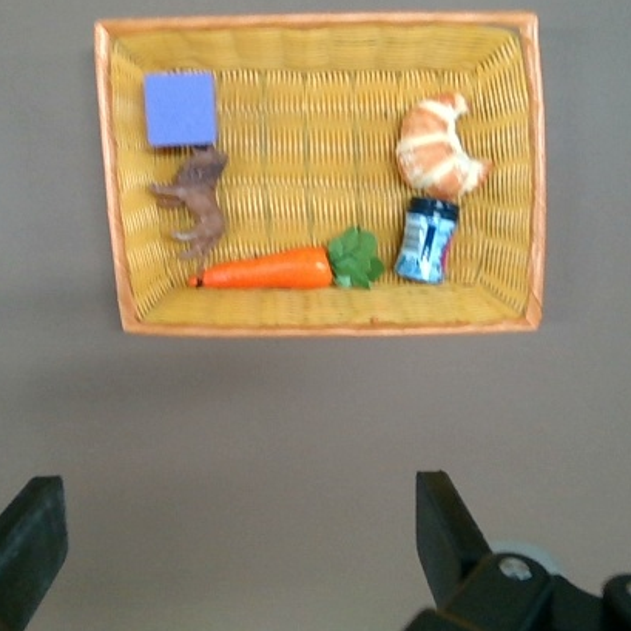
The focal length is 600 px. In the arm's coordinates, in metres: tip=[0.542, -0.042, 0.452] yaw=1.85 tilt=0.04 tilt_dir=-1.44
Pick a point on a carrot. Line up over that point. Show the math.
Carrot: at (295, 269)
Spot straight below the gripper: (284, 278)
Offset right in the image ≈ 0.012 m
Offset up in the image ≈ 0.009 m
Image right, in the arm's axes = (cos(yaw), sin(yaw)) = (cos(1.85), sin(1.85)) = (-0.276, 0.961)
Image up, in the arm's axes = (-sin(yaw), cos(yaw)) = (-0.961, -0.276)
Move = offset right × image right + offset up × image up = 0.012 × (-0.276, 0.961) + 0.009 × (-0.961, -0.276) = (-0.012, 0.009) m
New position = tip + move = (0.542, -0.042) + (-0.012, 0.009) = (0.530, -0.033) m
Length of the move = √((-0.012)² + 0.009²) = 0.015 m
Lined up already (within 0.02 m)? 0.015 < 0.02, so yes
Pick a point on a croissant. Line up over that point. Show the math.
Croissant: at (435, 165)
Spot straight below the gripper: (284, 278)
Offset right in the image ≈ 0.142 m
Offset up in the image ≈ 0.106 m
Image right, in the arm's axes = (cos(yaw), sin(yaw)) = (cos(1.85), sin(1.85)) = (-0.276, 0.961)
Image up, in the arm's axes = (-sin(yaw), cos(yaw)) = (-0.961, -0.276)
Move = offset right × image right + offset up × image up = 0.142 × (-0.276, 0.961) + 0.106 × (-0.961, -0.276) = (-0.141, 0.107) m
New position = tip + move = (0.542, -0.042) + (-0.141, 0.107) = (0.401, 0.065) m
Length of the move = √((-0.141)² + 0.107²) = 0.177 m
Lined up already (within 0.02 m)? 0.177 ≥ 0.02, so no
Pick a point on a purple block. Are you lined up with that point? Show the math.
Purple block: at (181, 119)
Spot straight below the gripper: (284, 278)
Offset right in the image ≈ -0.087 m
Offset up in the image ≈ 0.148 m
Image right, in the arm's axes = (cos(yaw), sin(yaw)) = (cos(1.85), sin(1.85)) = (-0.276, 0.961)
Image up, in the arm's axes = (-sin(yaw), cos(yaw)) = (-0.961, -0.276)
Move = offset right × image right + offset up × image up = -0.087 × (-0.276, 0.961) + 0.148 × (-0.961, -0.276) = (-0.118, -0.124) m
New position = tip + move = (0.542, -0.042) + (-0.118, -0.124) = (0.424, -0.166) m
Length of the move = √((-0.118)² + (-0.124)²) = 0.171 m
Lined up (within 0.02 m)? 0.171 ≥ 0.02, so no
